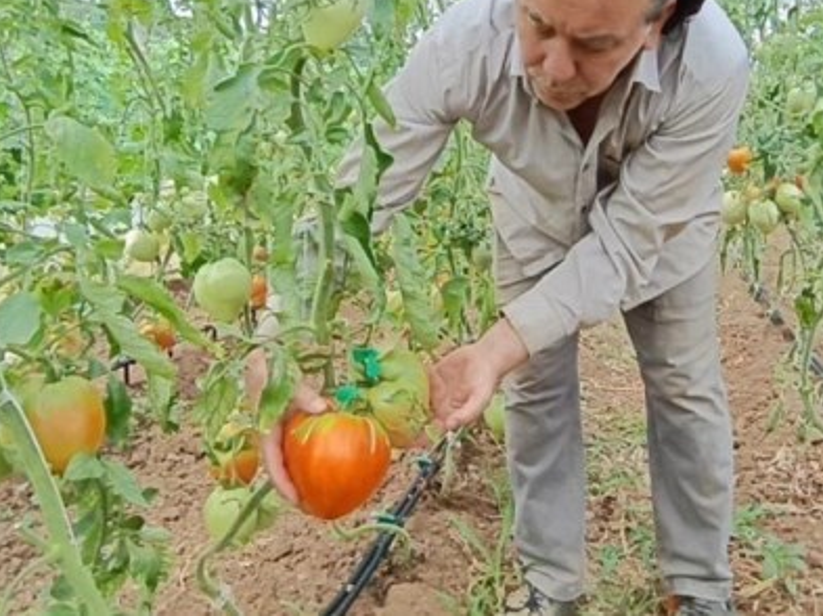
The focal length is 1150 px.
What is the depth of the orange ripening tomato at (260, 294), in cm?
224.8
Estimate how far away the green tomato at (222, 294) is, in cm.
131.9
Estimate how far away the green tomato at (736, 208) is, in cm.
301.8
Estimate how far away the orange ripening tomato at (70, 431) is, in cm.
102.0
